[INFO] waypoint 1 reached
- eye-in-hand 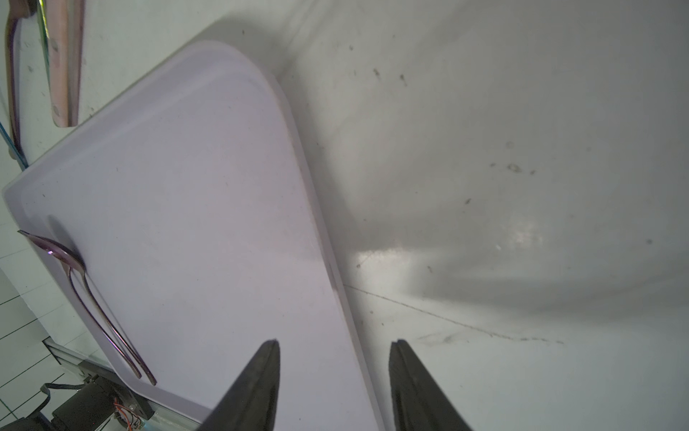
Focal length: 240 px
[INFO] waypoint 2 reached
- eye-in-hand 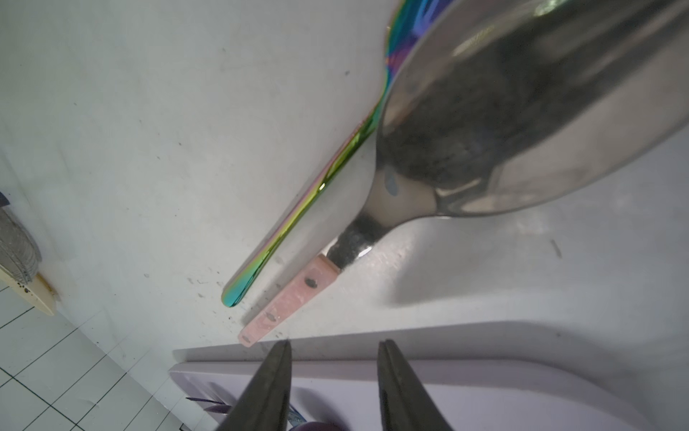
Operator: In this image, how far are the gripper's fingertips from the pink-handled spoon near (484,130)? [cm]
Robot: The straight-line distance between the gripper tips and the pink-handled spoon near (484,130) is 8.6 centimeters.
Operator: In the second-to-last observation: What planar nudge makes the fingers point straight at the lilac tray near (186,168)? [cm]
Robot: The sideways and vertical offset from the gripper's axis to the lilac tray near (186,168) is 8.5 centimeters to the left and 5.0 centimeters up.
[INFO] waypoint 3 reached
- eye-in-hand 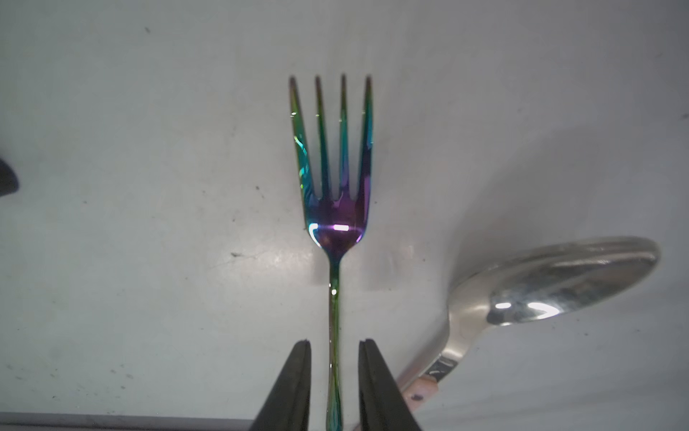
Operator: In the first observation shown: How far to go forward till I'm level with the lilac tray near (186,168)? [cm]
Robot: Measured along the approach axis, the fingertips are short of the lilac tray near (186,168) by 6.7 centimeters.
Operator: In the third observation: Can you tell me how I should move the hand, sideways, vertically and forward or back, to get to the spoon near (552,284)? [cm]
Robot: The three-part move needed to put the fingertips on the spoon near (552,284) is 7.9 centimeters to the right, 2.6 centimeters up and 0.8 centimeters forward.
